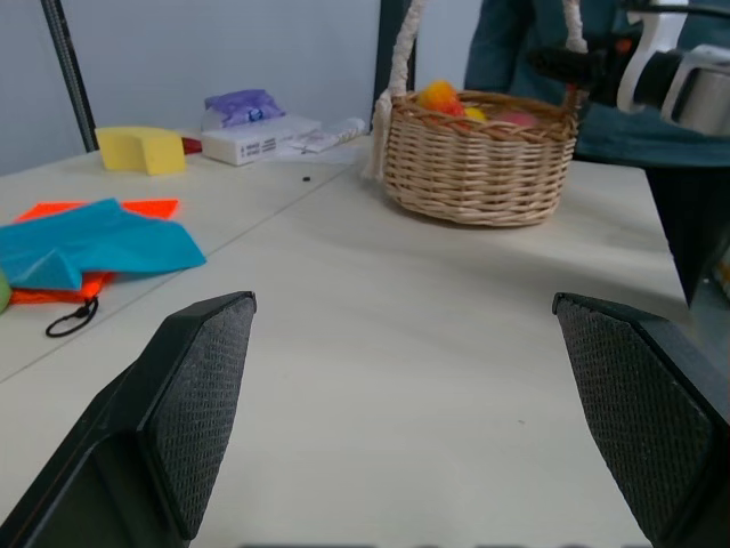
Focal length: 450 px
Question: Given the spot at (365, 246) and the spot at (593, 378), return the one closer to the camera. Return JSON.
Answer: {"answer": "spot at (593, 378)"}

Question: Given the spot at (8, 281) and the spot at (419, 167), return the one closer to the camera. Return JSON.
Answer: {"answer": "spot at (8, 281)"}

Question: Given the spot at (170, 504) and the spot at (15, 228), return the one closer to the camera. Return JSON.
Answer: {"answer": "spot at (170, 504)"}

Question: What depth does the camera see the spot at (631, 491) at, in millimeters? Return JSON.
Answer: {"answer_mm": 74}

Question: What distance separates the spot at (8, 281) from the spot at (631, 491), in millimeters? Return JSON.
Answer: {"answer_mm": 400}

